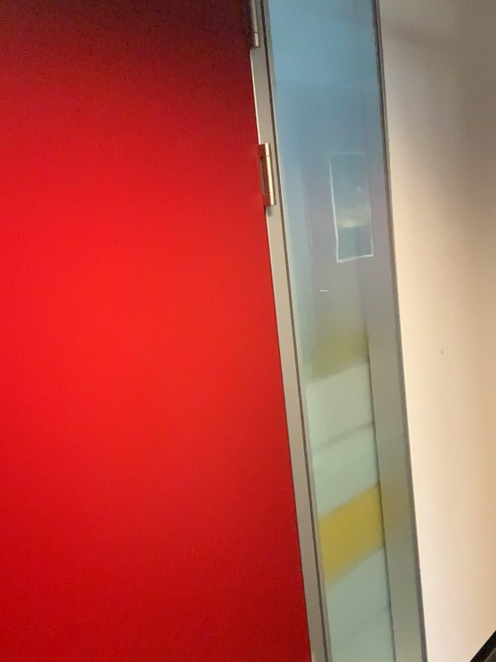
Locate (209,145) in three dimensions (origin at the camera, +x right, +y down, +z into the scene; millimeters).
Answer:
(-71, -344, 1490)

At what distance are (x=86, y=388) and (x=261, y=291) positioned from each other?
0.49m

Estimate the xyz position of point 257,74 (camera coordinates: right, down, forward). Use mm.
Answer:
(20, -510, 1597)

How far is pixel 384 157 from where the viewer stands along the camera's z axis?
2019mm

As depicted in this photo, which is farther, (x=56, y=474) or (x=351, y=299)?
(x=351, y=299)

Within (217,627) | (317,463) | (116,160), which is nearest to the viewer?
(116,160)

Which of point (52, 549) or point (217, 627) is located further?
point (217, 627)

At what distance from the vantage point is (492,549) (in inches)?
101

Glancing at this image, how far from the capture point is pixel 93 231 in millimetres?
1270

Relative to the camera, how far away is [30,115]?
46.4 inches

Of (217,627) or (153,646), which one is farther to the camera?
(217,627)

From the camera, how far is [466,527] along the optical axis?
2403 millimetres

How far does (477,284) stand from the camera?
96.6 inches

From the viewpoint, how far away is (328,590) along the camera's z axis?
2.00 m

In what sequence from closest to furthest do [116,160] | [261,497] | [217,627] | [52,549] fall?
[52,549] → [116,160] → [217,627] → [261,497]

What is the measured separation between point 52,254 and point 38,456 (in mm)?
304

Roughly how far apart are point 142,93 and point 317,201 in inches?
30.7

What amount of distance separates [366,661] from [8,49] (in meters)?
1.72

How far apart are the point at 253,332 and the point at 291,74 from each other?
65 centimetres

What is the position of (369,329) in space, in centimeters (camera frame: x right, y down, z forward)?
(32, 0, 204)

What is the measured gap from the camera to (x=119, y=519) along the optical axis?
1318mm

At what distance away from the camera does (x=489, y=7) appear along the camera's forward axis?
2.51m

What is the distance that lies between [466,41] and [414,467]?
1.28 meters
